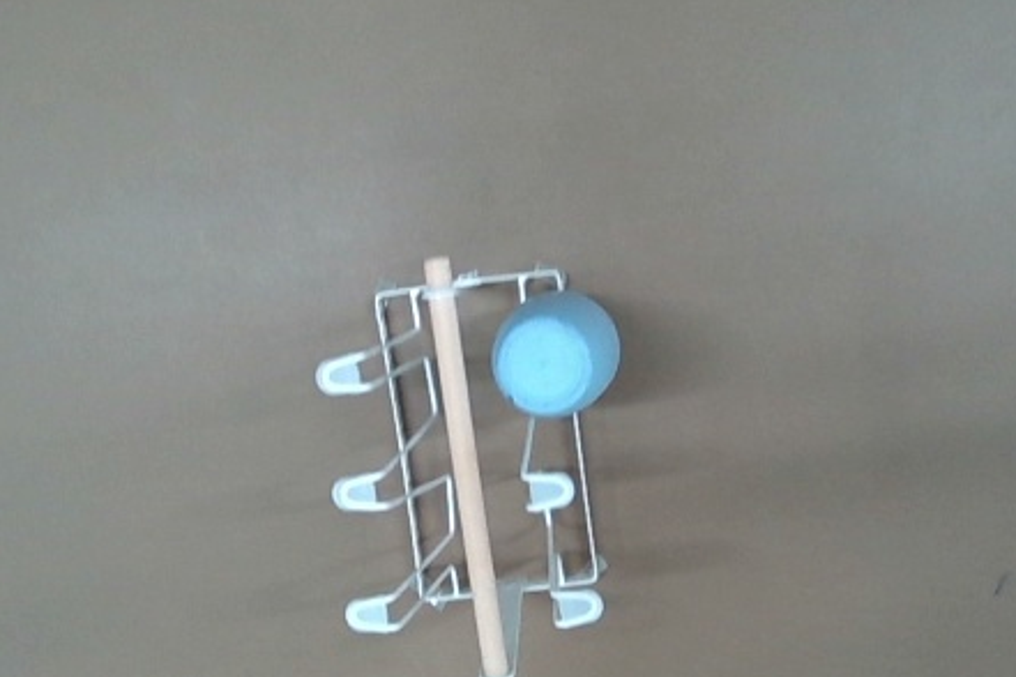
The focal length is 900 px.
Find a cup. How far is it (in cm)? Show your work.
Position in the image: (556, 355)
Edge pixels: (509, 401), (602, 308)
Size in the image = √((602 - 509)² + (401 - 308)²) = 132 px
Real size ≈ 7.7 cm
Depth = focal length × real size / size in the image = 900 × 7.7 / 132 = 52.5 cm
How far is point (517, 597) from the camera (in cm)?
66.2
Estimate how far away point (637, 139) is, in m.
0.622
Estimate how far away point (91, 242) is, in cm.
64.7
